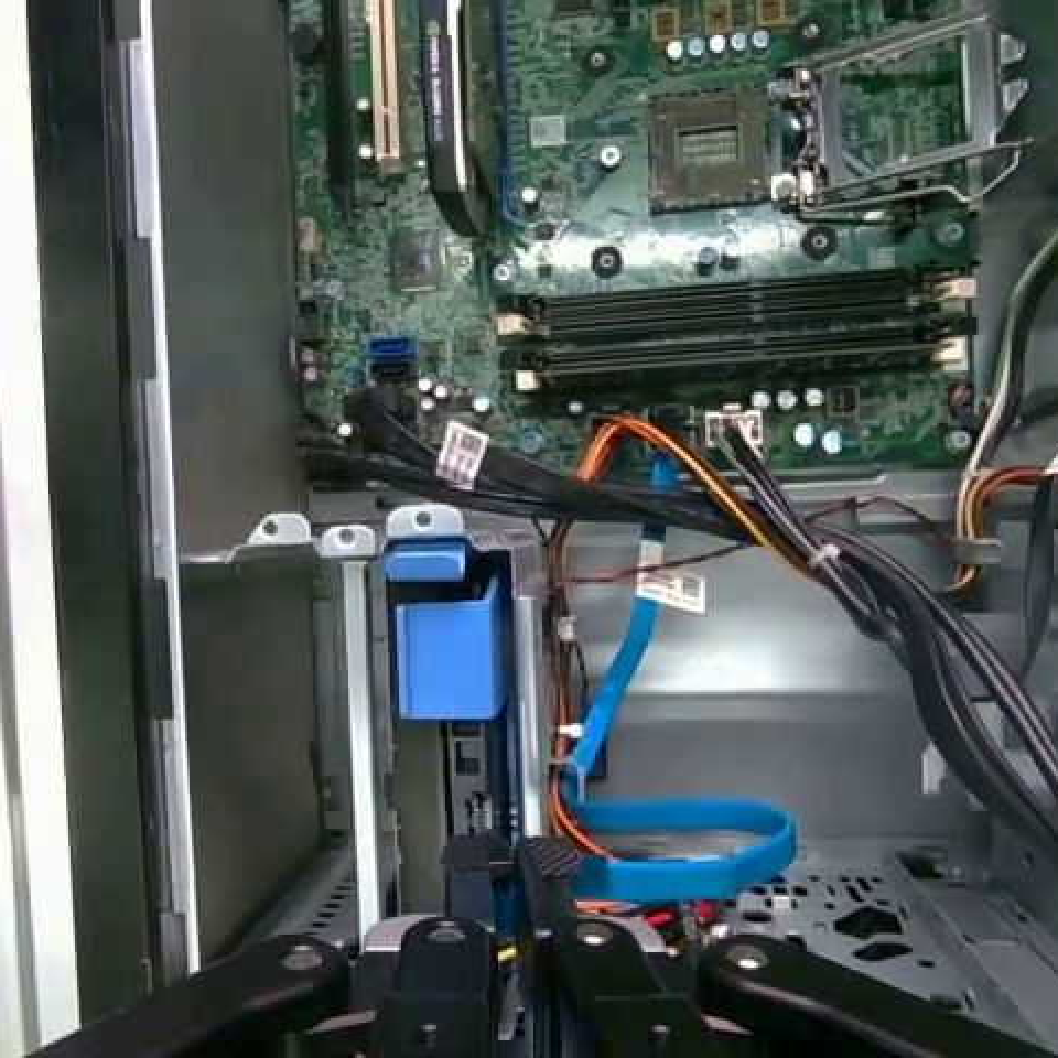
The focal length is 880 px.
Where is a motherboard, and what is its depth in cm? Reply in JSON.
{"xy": [569, 219], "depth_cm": 32.8}
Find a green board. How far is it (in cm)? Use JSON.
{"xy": [598, 89], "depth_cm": 32.6}
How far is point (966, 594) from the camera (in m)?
0.28
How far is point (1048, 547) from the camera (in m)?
0.24
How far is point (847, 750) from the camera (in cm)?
33.1
